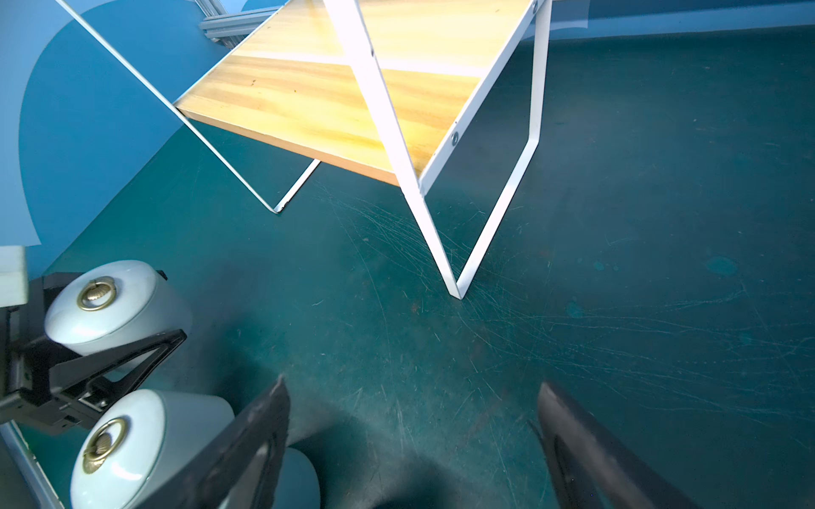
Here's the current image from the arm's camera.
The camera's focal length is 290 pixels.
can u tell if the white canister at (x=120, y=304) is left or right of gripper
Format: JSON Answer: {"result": "left"}
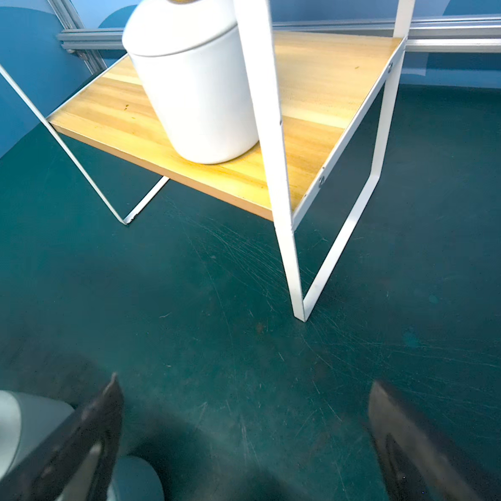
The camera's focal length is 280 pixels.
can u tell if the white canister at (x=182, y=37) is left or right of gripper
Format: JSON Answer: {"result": "left"}
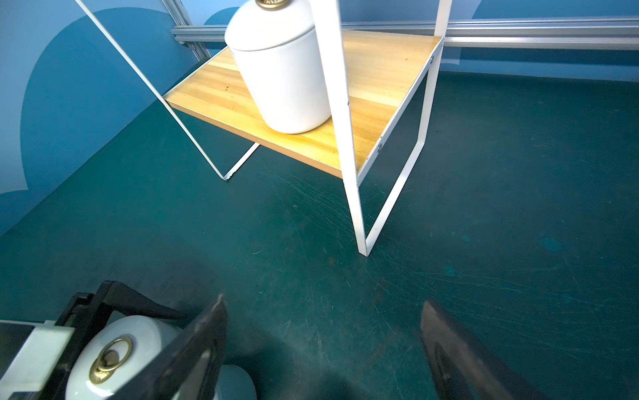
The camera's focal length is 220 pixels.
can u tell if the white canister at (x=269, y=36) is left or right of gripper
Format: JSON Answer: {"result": "left"}
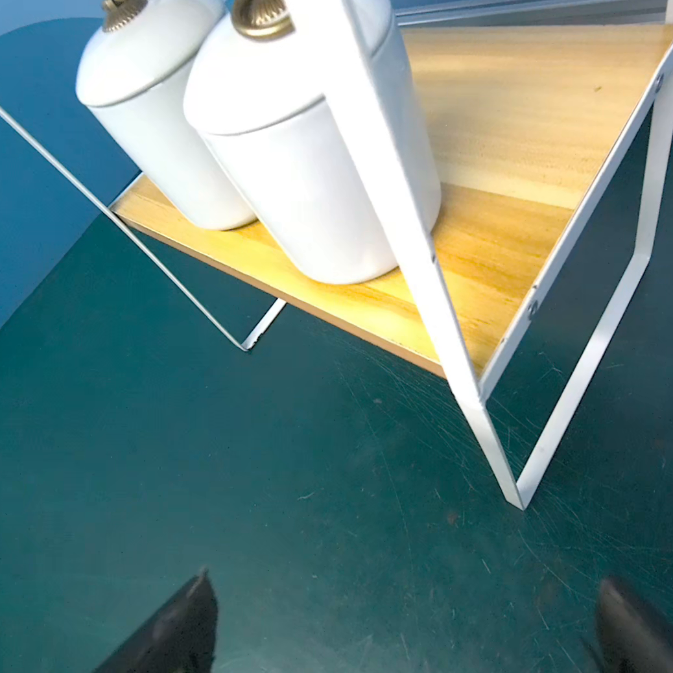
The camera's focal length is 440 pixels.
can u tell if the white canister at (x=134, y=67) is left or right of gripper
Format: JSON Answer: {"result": "left"}
